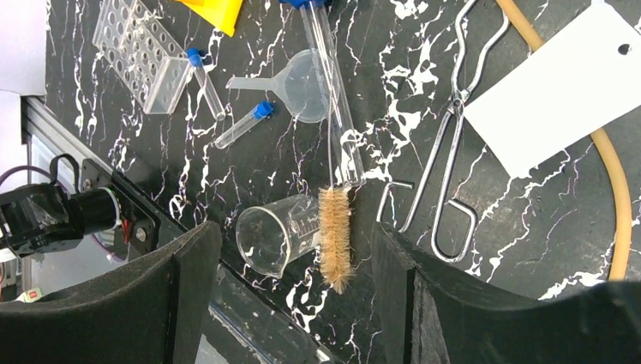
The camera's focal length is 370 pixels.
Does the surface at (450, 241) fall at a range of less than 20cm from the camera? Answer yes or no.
no
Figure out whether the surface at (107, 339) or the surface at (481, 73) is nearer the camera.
surface at (107, 339)
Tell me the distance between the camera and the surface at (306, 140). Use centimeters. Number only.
34.7
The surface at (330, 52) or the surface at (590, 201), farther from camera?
surface at (330, 52)
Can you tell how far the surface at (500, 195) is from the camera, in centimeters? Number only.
26.5
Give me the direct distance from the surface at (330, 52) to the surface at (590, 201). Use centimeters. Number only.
20.7
